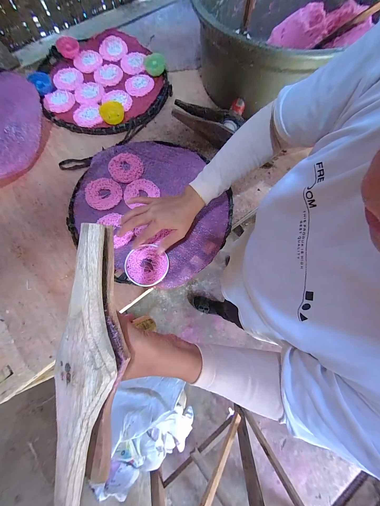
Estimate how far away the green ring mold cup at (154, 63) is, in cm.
54.5
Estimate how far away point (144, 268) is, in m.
0.389
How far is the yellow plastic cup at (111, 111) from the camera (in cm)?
49.6
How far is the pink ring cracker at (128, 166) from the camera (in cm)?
46.1
